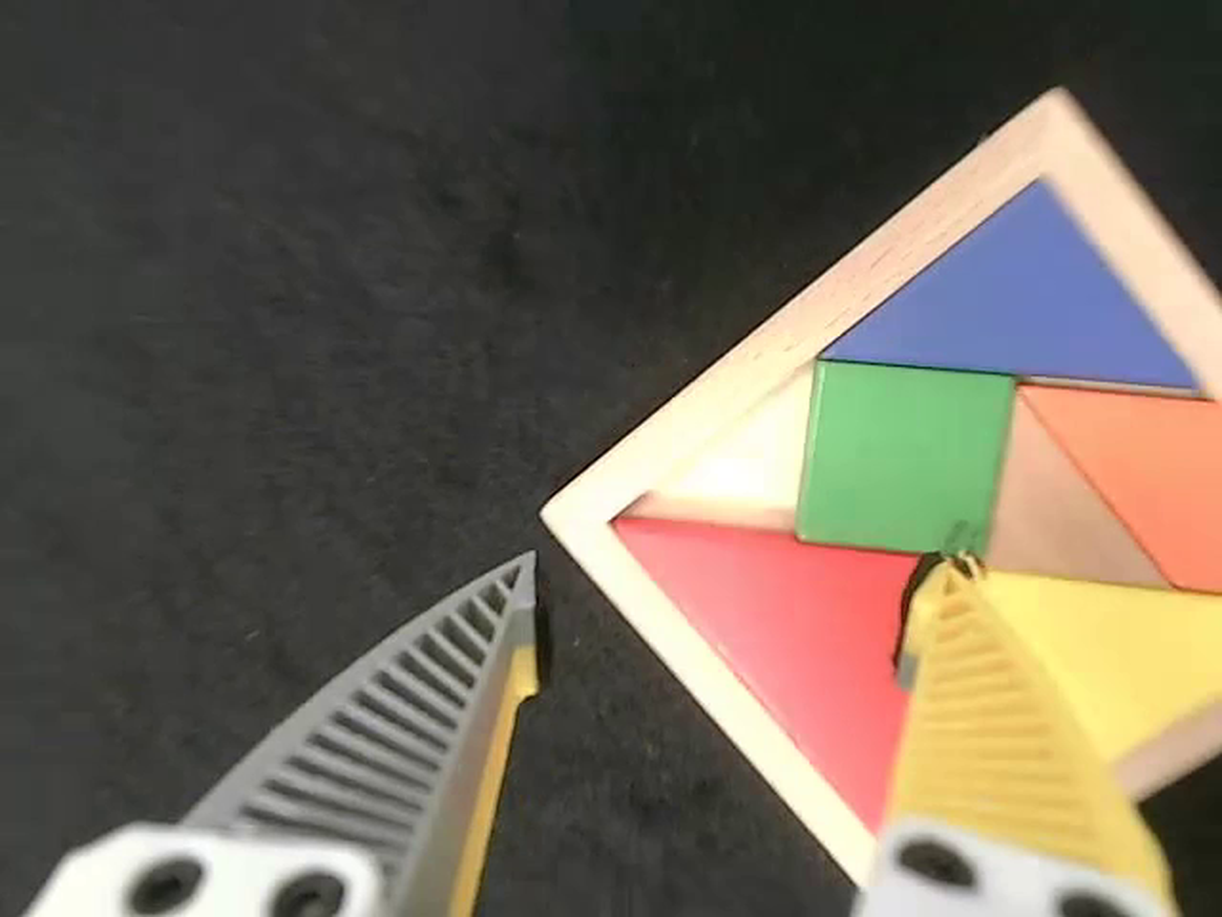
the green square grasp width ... 1.3 inches
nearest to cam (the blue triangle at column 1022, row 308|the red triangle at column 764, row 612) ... the blue triangle
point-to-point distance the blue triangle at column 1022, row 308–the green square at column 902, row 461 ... 1.3 inches
